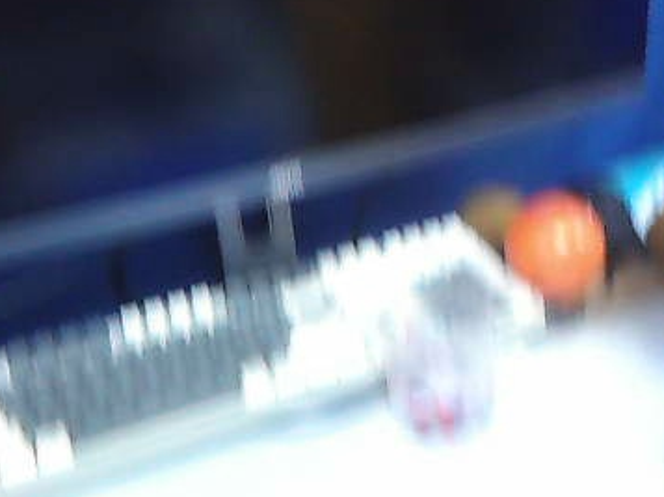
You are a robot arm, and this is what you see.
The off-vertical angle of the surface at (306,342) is 80 degrees.
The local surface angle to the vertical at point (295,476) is 90 degrees.
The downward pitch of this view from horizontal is 25 degrees.
